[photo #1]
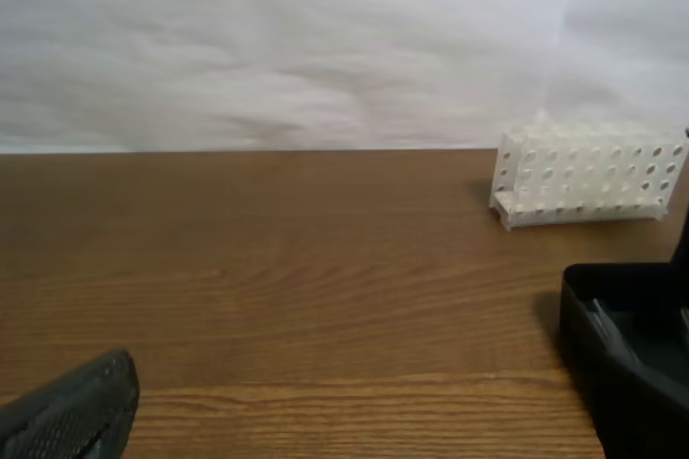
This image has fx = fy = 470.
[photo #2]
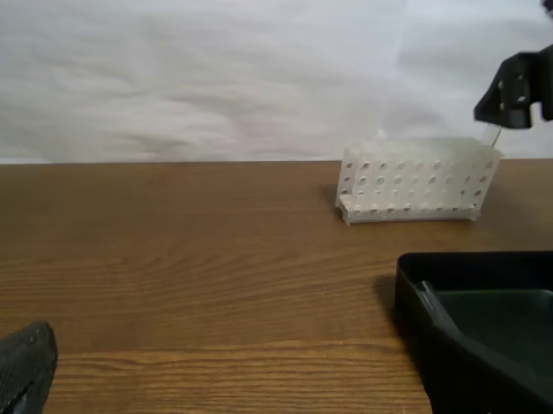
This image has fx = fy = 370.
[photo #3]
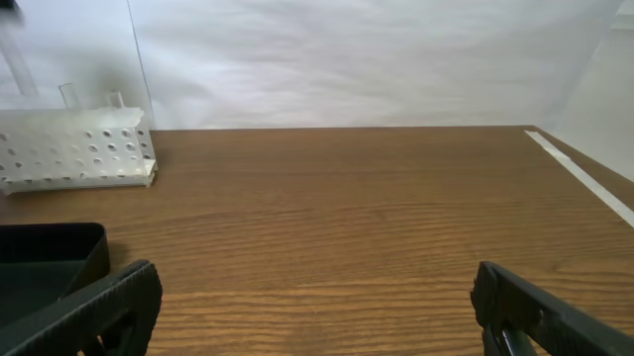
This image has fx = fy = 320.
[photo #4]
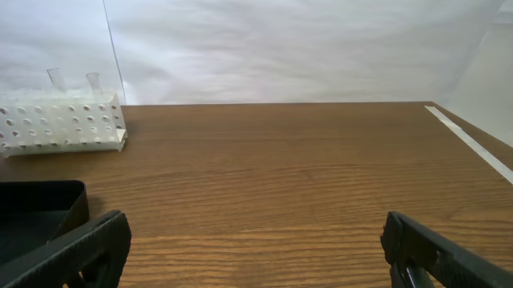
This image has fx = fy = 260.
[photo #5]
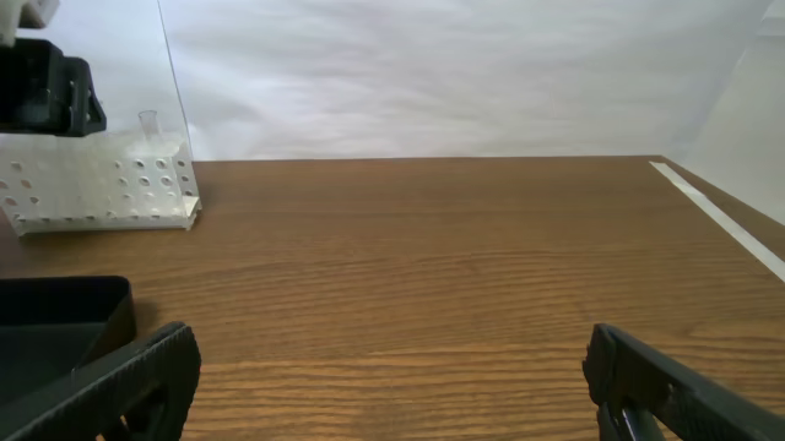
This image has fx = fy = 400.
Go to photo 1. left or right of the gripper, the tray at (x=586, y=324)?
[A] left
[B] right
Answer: B
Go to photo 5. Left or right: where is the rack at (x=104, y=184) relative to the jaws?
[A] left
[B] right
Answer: A
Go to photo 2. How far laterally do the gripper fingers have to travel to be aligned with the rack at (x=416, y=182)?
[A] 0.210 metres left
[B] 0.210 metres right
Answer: B
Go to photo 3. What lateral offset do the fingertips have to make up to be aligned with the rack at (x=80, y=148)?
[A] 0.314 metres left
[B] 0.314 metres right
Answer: A
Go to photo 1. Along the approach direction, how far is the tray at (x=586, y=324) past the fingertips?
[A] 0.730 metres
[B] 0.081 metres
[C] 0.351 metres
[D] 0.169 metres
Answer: D
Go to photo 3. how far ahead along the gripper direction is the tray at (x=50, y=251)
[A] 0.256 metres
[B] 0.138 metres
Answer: B
